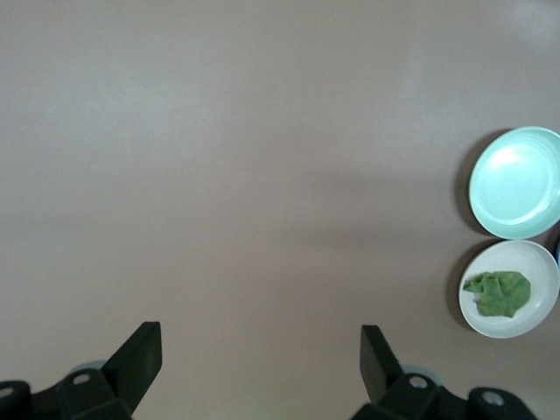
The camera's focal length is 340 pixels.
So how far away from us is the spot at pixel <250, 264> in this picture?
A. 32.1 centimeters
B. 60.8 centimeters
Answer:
B.
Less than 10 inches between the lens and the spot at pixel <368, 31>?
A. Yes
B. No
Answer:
B.
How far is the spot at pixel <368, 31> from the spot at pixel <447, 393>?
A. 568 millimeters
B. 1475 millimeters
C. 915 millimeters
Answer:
A.
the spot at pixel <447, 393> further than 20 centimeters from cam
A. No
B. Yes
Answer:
A.
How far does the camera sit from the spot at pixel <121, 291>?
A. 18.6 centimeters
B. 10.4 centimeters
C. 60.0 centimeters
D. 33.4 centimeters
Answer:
C.
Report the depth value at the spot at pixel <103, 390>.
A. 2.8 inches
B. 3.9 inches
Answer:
B.
